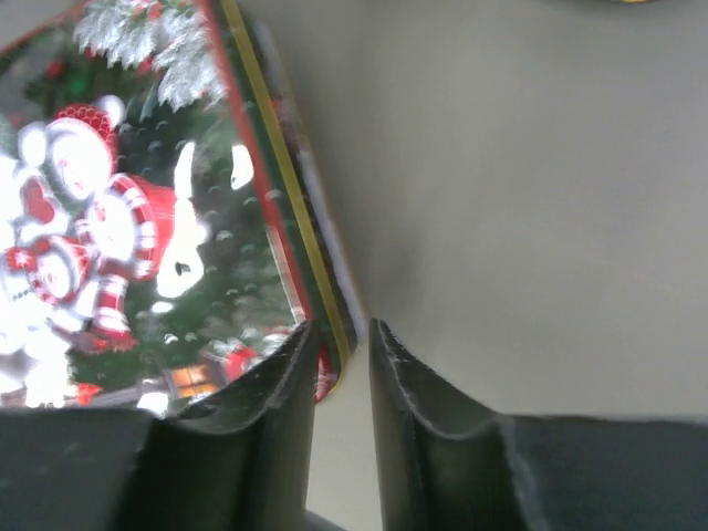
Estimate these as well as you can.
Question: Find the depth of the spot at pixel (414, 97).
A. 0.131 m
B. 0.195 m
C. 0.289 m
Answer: B. 0.195 m

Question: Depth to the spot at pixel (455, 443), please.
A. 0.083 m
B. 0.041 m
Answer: B. 0.041 m

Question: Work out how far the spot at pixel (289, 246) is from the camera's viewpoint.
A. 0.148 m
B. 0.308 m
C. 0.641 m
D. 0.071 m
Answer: A. 0.148 m

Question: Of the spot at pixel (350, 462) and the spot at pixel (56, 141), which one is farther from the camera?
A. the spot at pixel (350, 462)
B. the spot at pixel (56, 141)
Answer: A. the spot at pixel (350, 462)

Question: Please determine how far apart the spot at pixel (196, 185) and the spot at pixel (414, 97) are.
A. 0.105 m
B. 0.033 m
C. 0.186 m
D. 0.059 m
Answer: A. 0.105 m

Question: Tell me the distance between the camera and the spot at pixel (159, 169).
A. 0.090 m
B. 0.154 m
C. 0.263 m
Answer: B. 0.154 m

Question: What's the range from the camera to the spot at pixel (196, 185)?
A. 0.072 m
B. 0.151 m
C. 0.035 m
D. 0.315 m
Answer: B. 0.151 m

